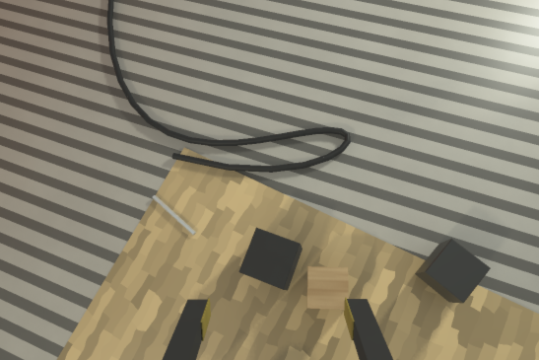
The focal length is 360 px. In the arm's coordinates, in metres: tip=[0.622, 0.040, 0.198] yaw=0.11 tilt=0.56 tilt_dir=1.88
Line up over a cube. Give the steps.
Cube: pixel (327, 287)
Spot straight below the gripper: (297, 301)
Error right in the picture ≈ 0.024 m
Error up in the picture ≈ 0.009 m
Picture right, in the arm's axes = (cos(yaw), sin(yaw)) = (cos(0.11), sin(0.11)) = (0.994, 0.110)
Picture up, in the arm's axes = (-sin(yaw), cos(yaw)) = (-0.110, 0.994)
Move = error right × picture right + error up × picture up = 0.024 × (0.994, 0.110) + 0.009 × (-0.110, 0.994) = (0.023, 0.012) m
Target = tip + move = (0.622, 0.040) + (0.023, 0.012) = (0.645, 0.052) m
Distance to move = √(0.023² + 0.012²) = 0.026 m
Lined up to begin with (within 0.02 m)? 0.026 ≥ 0.02, so no
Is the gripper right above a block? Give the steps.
Block: pixel (271, 258)
Spot straight below the gripper: (297, 301)
Error right in the picture ≈ -0.017 m
Error up in the picture ≈ 0.030 m
Picture right, in the arm's axes = (cos(yaw), sin(yaw)) = (cos(0.11), sin(0.11)) = (0.994, 0.110)
Picture up, in the arm's axes = (-sin(yaw), cos(yaw)) = (-0.110, 0.994)
Move = error right × picture right + error up × picture up = -0.017 × (0.994, 0.110) + 0.030 × (-0.110, 0.994) = (-0.020, 0.028) m
Target = tip + move = (0.622, 0.040) + (-0.020, 0.028) = (0.602, 0.068) m
Distance to move = √((-0.020)² + 0.028²) = 0.034 m
Lined up (within 0.02 m)? 0.034 ≥ 0.02, so no
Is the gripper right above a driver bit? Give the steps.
Driver bit: pixel (173, 215)
Spot straight below the gripper: (297, 301)
Error right in the picture ≈ -0.108 m
Error up in the picture ≈ 0.071 m
Picture right, in the arm's axes = (cos(yaw), sin(yaw)) = (cos(0.11), sin(0.11)) = (0.994, 0.110)
Picture up, in the arm's axes = (-sin(yaw), cos(yaw)) = (-0.110, 0.994)
Move = error right × picture right + error up × picture up = -0.108 × (0.994, 0.110) + 0.071 × (-0.110, 0.994) = (-0.115, 0.059) m
Target = tip + move = (0.622, 0.040) + (-0.115, 0.059) = (0.507, 0.099) m
Distance to move = √((-0.115)² + 0.059²) = 0.129 m
Lined up (within 0.02 m)? 0.129 ≥ 0.02, so no
